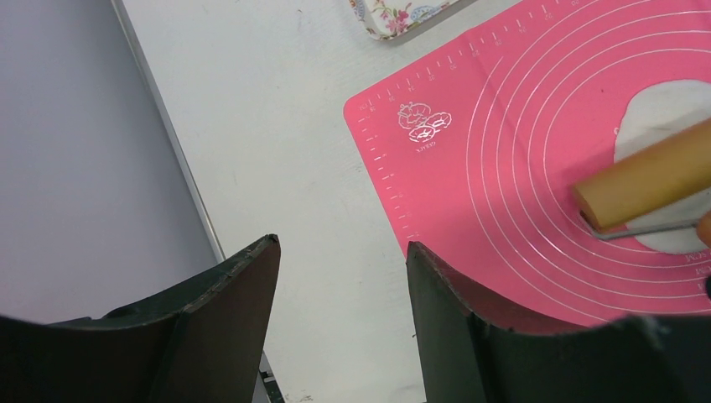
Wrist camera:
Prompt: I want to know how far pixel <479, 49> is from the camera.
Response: approx. 295 millimetres

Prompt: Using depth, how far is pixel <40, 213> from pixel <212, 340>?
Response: approx. 331 millimetres

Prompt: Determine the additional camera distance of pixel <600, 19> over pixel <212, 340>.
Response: approx. 182 millimetres

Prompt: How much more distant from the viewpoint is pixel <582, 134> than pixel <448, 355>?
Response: approx. 196 millimetres

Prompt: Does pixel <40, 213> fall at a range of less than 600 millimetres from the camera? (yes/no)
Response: yes

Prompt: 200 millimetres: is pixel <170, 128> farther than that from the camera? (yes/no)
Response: yes

